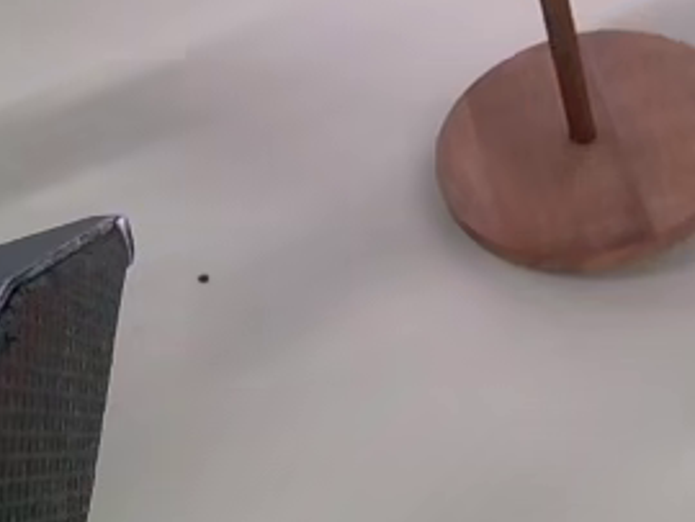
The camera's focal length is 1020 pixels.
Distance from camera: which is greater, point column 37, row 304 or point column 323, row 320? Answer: point column 323, row 320
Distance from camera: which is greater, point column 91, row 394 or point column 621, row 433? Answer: point column 621, row 433
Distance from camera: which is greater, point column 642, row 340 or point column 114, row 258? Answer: point column 642, row 340
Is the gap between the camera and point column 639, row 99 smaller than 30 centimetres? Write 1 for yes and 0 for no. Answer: 0
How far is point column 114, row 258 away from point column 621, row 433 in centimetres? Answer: 32.1
